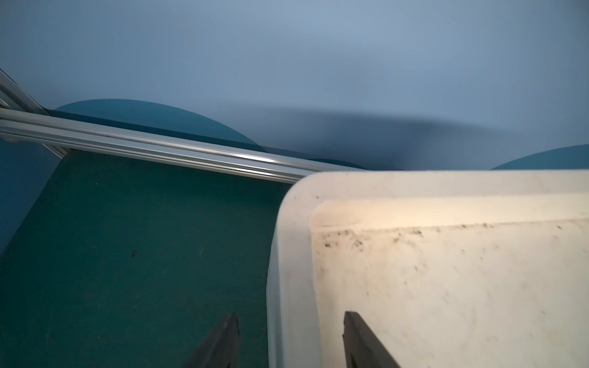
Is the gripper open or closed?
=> The gripper is open.
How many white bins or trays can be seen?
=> There is one.
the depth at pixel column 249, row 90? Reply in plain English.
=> The distance between the lens and pixel column 249, row 90 is 271 mm.
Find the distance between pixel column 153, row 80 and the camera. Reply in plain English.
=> The depth of pixel column 153, row 80 is 273 mm.
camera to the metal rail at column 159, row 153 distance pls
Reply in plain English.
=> From where the picture was taken, the metal rail at column 159, row 153 is about 318 mm away.
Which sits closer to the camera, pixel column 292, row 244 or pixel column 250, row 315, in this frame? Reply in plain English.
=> In the comparison between pixel column 292, row 244 and pixel column 250, row 315, the closer to the camera is pixel column 292, row 244.
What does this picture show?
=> A white plastic bin or tray with dark specks inside it sits on a dark green surface, with a metal rail and a blue wall behind it.
